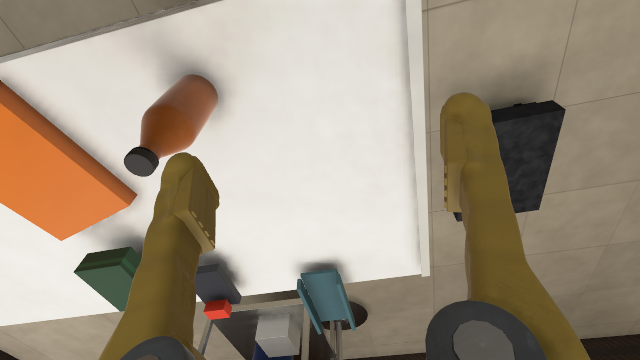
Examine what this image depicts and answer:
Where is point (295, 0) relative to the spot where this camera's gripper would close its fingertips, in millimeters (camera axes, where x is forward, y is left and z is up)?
(281, 33, 229)

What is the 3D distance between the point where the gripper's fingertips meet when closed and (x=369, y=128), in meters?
0.413

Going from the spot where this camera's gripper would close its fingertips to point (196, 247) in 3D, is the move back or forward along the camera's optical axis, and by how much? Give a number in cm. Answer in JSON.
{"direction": "back", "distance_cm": 2.4}

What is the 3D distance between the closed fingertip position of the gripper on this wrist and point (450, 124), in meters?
0.054

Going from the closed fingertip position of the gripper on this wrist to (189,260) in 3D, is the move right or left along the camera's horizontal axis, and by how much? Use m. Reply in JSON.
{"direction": "left", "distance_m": 0.043}

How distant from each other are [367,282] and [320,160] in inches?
67.18

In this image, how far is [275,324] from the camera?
5.446 ft

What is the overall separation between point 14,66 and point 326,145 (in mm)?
502

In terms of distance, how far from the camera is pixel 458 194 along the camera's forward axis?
0.324 ft

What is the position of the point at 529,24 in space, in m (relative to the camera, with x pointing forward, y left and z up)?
(1.106, -0.751, 0.557)

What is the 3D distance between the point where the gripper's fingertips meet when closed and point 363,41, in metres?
0.369

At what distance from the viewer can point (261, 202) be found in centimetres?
64.1

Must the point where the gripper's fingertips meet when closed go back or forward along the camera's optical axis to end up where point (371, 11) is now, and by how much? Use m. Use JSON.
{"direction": "forward", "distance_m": 0.287}

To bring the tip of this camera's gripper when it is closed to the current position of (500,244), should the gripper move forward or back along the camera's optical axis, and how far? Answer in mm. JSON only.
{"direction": "back", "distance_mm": 67}

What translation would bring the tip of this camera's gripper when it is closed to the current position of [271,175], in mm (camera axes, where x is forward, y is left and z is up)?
(463, 93, -4)

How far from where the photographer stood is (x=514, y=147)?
1142 millimetres

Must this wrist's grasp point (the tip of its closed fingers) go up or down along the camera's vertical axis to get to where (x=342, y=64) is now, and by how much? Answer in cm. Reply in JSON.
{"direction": "up", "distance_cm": 16.2}

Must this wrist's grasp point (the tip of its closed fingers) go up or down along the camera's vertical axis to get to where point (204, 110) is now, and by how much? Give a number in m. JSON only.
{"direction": "up", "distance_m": 0.087}

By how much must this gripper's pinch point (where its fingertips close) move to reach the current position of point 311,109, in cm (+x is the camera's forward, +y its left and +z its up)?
(37.7, 1.4, 10.5)

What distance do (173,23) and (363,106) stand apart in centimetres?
30.4
